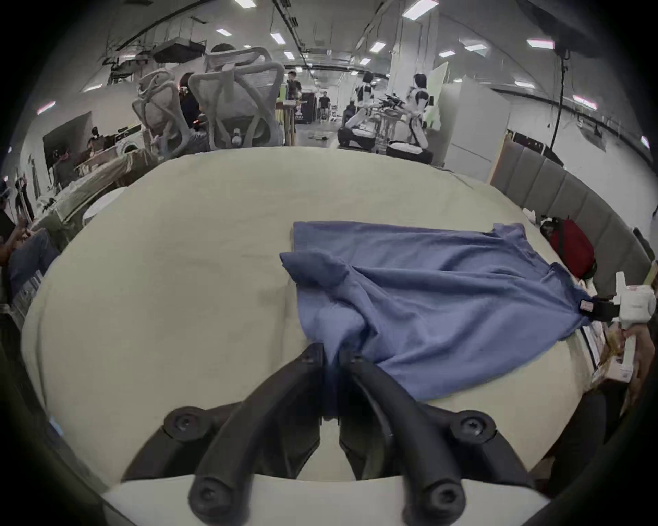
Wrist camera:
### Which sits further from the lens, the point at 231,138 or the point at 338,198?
the point at 231,138

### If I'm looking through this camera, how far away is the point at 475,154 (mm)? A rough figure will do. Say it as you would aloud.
two thousand two hundred forty millimetres

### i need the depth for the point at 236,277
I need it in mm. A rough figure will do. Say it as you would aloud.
two hundred thirty-nine millimetres

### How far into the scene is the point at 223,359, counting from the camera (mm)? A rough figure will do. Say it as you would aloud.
one hundred sixty-three millimetres

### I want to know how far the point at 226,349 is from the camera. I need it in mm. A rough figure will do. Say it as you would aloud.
one hundred seventy millimetres

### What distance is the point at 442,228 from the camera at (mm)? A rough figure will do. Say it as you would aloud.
three hundred ninety-one millimetres

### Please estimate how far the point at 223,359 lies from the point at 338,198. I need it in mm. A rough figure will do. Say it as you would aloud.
three hundred eighty-six millimetres

